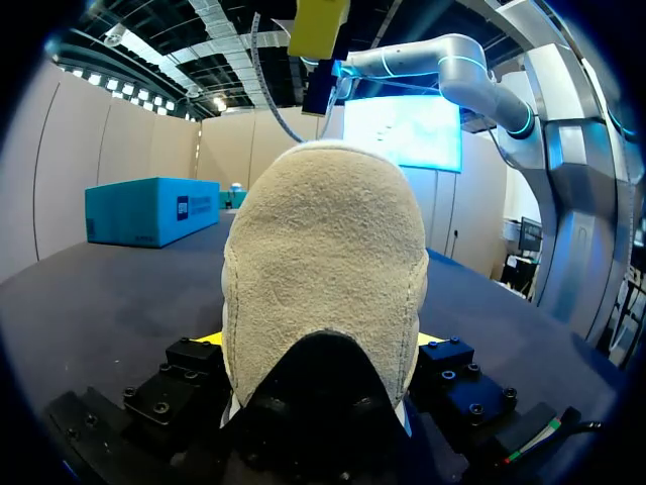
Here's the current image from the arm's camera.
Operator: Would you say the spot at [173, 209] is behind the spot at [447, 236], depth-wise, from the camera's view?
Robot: No.
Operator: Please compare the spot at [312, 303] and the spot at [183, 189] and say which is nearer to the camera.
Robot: The spot at [312, 303].
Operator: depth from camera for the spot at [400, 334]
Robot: Approx. 2.2 inches.
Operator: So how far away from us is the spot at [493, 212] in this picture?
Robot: Approx. 80.8 inches.
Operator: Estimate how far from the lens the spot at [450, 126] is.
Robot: Approx. 48.1 inches.
